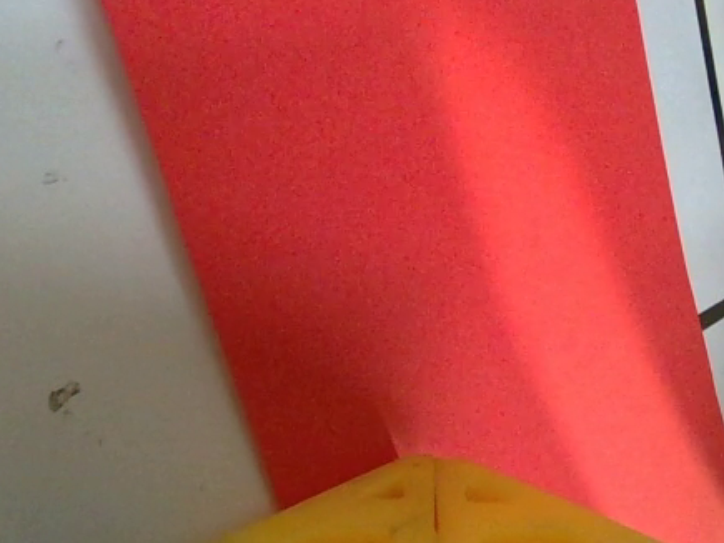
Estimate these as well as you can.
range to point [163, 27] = 0.078 m.
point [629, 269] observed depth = 0.124 m.
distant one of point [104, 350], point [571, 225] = Point [571, 225].
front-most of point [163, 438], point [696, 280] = Point [163, 438].
